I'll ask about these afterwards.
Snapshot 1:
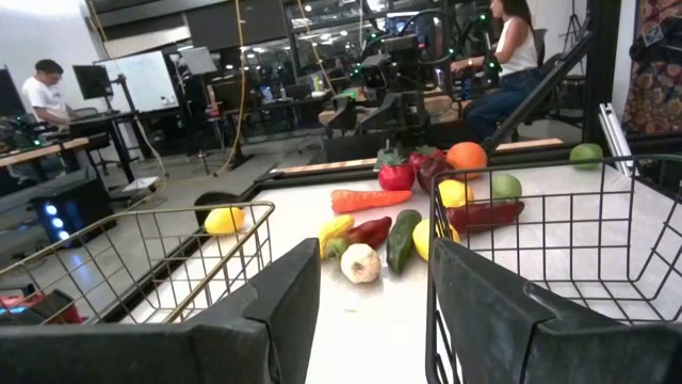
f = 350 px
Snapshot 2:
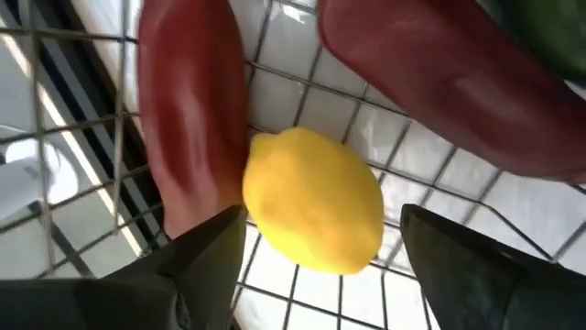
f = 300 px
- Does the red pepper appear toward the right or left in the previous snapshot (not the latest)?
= right
